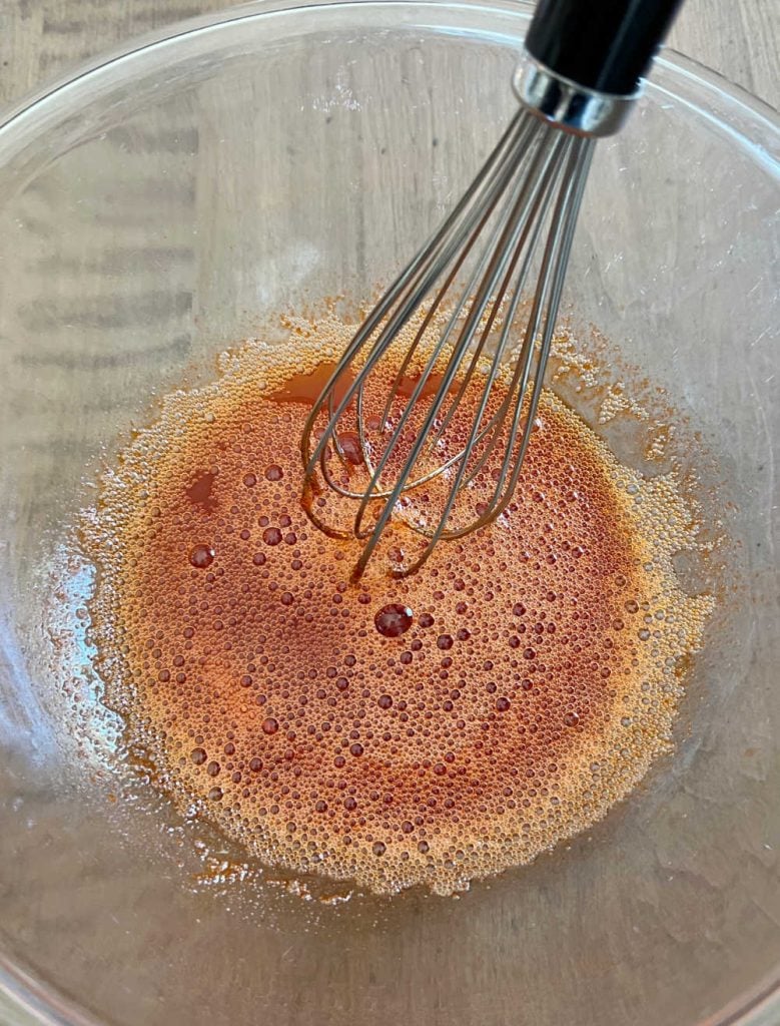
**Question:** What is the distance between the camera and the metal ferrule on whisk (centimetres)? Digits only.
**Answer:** 23.5

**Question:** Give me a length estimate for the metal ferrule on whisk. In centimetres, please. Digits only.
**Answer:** 2.2

